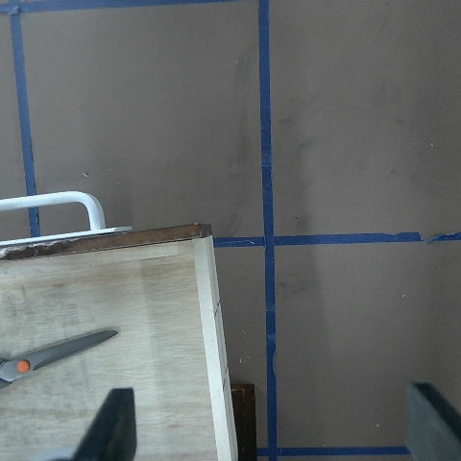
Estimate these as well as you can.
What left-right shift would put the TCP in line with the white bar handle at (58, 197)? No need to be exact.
Left 5 inches.
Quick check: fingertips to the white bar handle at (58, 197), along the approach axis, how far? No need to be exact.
6 inches.
